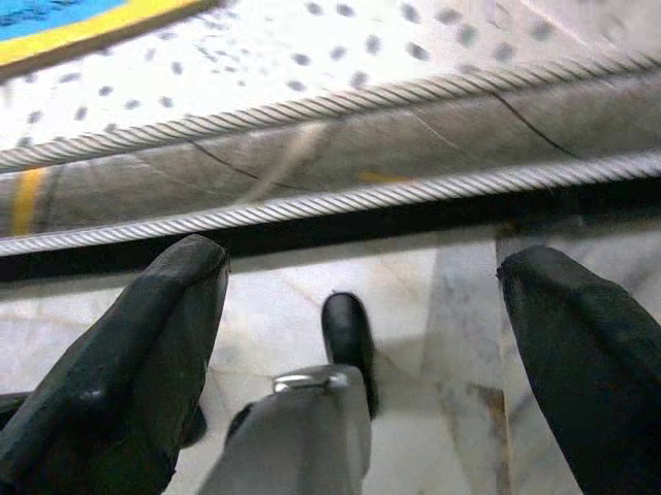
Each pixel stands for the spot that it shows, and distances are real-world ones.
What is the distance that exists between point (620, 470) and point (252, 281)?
617mm

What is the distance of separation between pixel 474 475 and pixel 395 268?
1.136 ft

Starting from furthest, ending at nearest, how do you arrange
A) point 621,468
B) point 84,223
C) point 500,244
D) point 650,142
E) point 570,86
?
point 500,244, point 84,223, point 650,142, point 570,86, point 621,468

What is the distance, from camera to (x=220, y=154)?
22.1 centimetres

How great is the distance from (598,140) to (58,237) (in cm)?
34.4

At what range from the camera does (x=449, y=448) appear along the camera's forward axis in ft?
2.098

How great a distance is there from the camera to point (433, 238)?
0.626 meters

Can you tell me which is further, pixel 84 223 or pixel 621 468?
pixel 84 223

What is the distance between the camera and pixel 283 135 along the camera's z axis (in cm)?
21.3

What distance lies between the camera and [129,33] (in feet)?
0.708

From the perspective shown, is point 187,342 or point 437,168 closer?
point 187,342

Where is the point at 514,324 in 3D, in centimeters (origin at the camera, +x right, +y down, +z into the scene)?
(4.4, 1.9, 9.7)

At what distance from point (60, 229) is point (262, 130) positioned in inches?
6.48

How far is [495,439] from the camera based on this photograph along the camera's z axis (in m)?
0.632

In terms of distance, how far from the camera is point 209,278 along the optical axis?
8.5 centimetres

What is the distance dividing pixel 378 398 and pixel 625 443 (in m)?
0.623

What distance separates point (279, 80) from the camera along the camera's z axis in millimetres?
209

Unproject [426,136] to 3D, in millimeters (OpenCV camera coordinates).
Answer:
(51, -57, 216)

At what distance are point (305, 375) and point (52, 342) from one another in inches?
22.86

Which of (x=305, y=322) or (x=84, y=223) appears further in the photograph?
(x=305, y=322)

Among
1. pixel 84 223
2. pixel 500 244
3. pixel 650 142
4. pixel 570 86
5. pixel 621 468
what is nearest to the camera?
pixel 621 468

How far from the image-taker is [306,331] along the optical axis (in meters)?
0.652

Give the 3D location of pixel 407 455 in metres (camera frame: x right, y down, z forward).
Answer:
(0.123, 0.331, 0.646)
